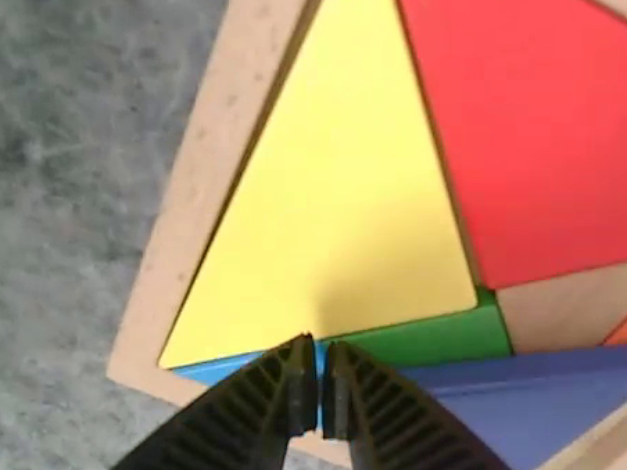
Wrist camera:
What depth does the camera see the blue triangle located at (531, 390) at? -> 0.123 m
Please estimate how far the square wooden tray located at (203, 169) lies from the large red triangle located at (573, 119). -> 0.062 m
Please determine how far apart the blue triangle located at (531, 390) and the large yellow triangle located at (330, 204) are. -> 0.055 m
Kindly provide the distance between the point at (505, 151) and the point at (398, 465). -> 0.052 m
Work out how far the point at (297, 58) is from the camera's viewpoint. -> 0.099 m
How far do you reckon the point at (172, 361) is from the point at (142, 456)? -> 0.047 m
